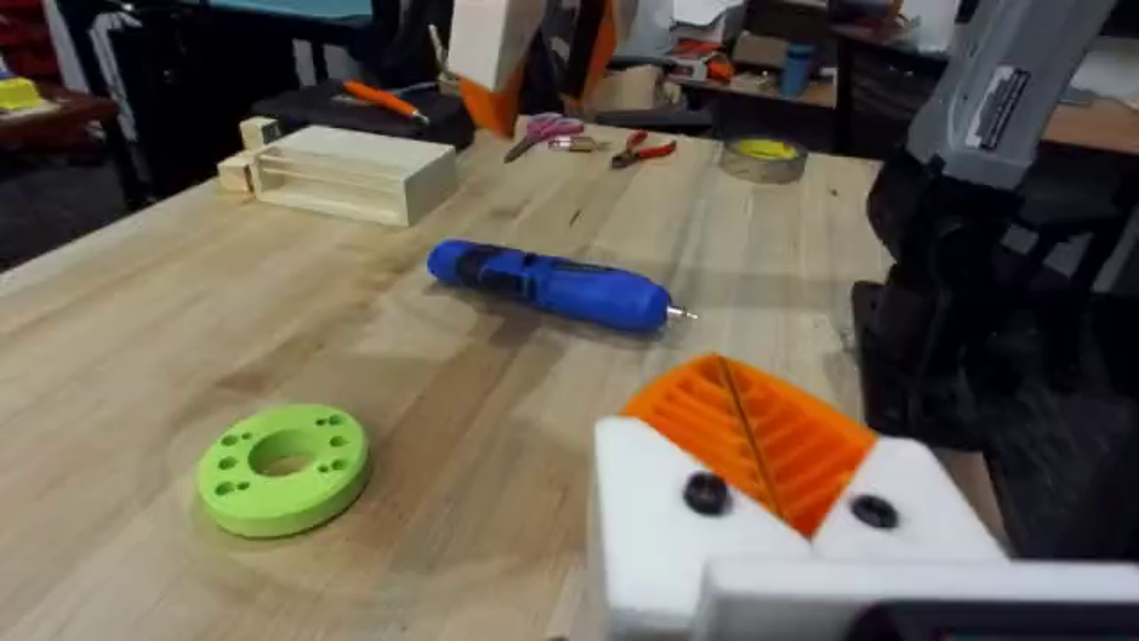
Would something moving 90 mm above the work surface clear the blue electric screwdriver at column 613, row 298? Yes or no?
Yes.
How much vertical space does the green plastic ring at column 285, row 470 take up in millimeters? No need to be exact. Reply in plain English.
It's 21 mm tall.
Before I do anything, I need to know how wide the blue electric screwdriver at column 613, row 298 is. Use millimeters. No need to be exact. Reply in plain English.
Probably around 44 mm.
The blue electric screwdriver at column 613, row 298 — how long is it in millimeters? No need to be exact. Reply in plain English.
Approximately 222 mm.
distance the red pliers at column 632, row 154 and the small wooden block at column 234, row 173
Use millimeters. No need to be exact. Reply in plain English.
473 mm
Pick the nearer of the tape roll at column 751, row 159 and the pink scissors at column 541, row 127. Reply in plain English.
Pretty sure it's the tape roll.
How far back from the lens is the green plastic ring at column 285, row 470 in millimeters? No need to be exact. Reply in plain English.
Depth: 370 mm.
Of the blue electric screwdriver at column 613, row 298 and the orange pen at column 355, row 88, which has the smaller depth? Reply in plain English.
The blue electric screwdriver, by the look of it.
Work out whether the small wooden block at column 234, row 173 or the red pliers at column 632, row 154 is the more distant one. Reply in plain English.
That's the red pliers.
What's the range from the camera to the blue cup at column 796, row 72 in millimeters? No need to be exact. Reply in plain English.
1776 mm from the camera.
